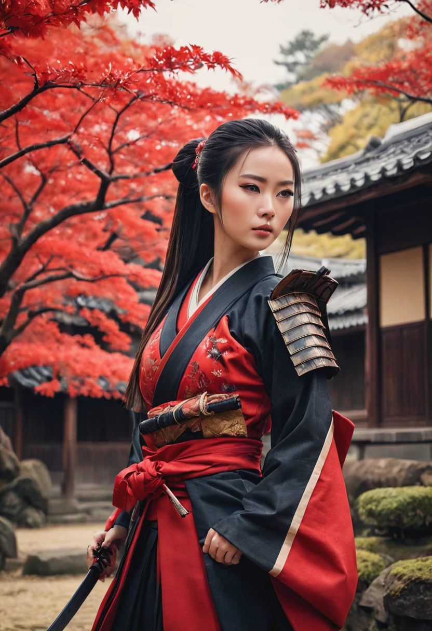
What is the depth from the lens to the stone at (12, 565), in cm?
1061.7
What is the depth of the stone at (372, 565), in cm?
641.0
